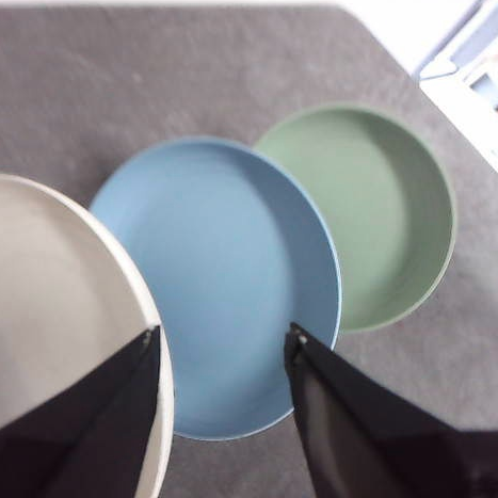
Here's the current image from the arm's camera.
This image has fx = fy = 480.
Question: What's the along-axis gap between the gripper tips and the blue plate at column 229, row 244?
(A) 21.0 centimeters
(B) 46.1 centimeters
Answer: (A) 21.0 centimeters

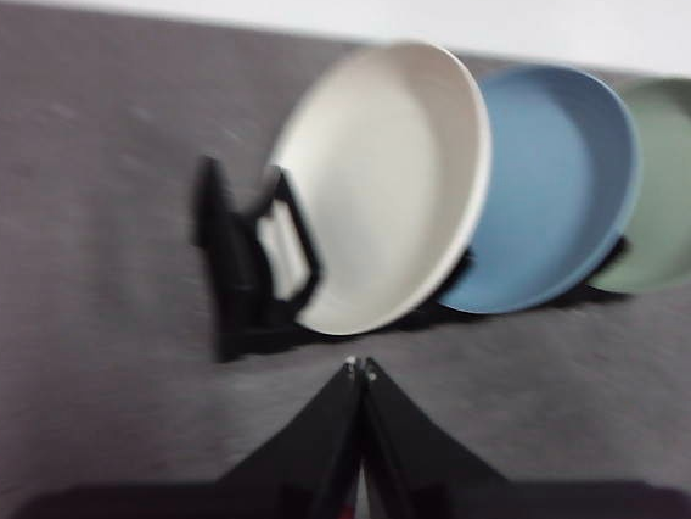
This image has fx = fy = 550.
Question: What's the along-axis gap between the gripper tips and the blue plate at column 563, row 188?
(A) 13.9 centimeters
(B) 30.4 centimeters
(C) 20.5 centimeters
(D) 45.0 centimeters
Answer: (B) 30.4 centimeters

